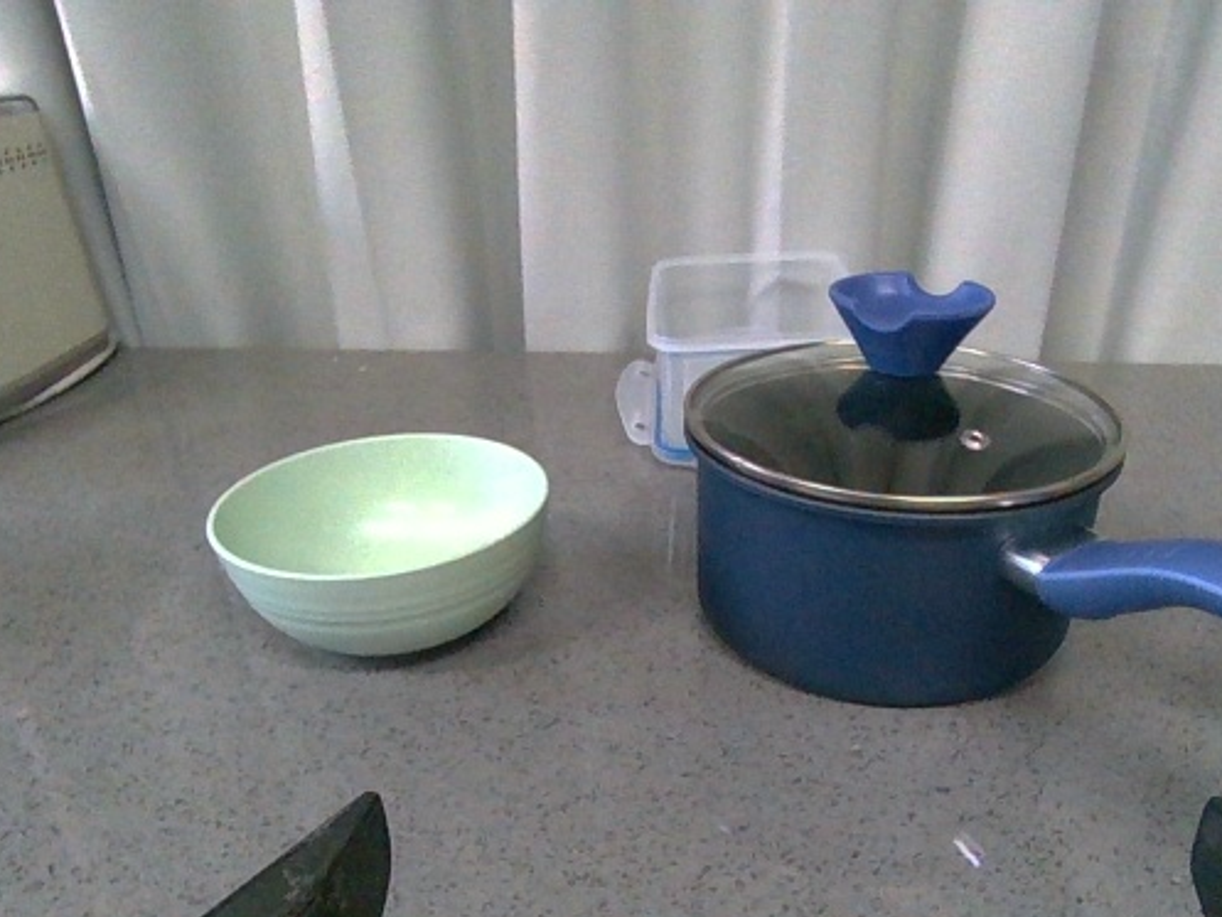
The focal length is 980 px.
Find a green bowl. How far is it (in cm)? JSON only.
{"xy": [382, 542], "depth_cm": 45.5}
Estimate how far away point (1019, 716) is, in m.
0.367
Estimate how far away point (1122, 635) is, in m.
0.414
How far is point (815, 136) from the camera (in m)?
0.667
